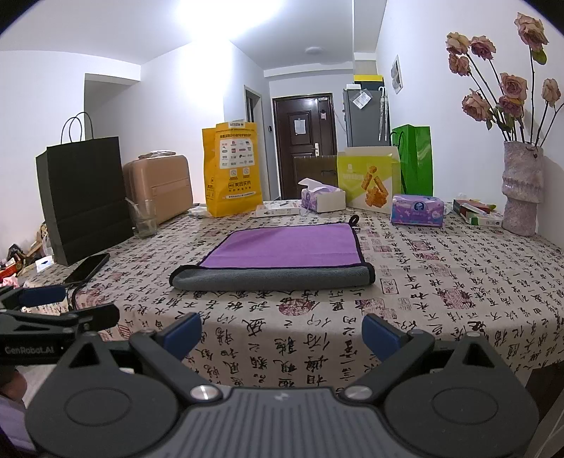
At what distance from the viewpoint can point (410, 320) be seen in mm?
263

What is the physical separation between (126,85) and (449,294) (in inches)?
177.52

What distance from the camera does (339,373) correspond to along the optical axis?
268 mm

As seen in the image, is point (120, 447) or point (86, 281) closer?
point (120, 447)

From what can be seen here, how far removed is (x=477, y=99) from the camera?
0.385 m

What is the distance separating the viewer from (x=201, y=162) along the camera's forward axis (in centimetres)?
308.6

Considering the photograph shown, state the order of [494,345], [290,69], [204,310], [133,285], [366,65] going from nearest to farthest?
1. [494,345]
2. [204,310]
3. [133,285]
4. [366,65]
5. [290,69]

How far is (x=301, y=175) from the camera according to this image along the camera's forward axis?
4.978 feet

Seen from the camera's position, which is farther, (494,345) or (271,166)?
(271,166)

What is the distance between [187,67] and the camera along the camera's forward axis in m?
2.650

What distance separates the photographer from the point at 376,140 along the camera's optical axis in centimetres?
299.3

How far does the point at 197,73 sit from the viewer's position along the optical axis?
2.663 meters

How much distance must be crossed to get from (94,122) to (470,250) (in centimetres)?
495.7

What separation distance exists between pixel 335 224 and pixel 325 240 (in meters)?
0.109

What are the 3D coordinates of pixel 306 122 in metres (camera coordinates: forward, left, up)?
(4.668, -0.456, 2.574)

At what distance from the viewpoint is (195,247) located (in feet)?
1.881

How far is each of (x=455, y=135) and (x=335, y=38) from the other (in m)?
3.091

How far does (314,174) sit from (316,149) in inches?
145.06

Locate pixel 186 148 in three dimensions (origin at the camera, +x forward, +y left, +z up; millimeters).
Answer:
(3049, 1259, 1369)

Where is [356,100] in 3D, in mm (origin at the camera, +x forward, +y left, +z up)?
(2852, -936, 1976)

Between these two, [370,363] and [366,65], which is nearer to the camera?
[370,363]

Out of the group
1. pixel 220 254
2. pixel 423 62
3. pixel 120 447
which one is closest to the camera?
pixel 120 447

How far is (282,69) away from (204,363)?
5.242 metres
